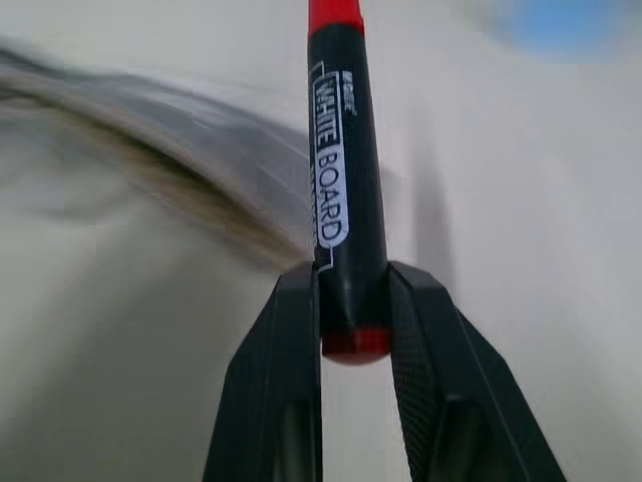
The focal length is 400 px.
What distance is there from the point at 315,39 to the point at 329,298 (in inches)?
3.25

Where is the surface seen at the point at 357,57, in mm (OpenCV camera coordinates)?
(12, -54, 117)

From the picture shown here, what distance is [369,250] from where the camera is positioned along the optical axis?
3.71 inches

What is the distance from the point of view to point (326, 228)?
98 mm

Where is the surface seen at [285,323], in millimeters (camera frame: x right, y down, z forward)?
(-5, 15, 71)

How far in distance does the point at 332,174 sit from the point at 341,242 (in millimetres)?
19

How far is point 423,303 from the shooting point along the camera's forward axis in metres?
0.074

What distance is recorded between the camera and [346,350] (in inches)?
3.39

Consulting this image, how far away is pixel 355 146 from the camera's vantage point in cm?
10.4

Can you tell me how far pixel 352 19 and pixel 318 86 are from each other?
0.030 m

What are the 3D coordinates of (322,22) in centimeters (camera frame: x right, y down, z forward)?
(0.2, -6.9, 12.4)

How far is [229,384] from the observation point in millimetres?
63

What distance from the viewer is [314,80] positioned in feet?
0.383

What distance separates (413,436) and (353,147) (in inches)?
2.71

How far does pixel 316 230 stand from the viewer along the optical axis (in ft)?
0.328

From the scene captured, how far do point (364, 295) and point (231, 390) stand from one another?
3.8cm

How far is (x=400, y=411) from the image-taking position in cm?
8.0
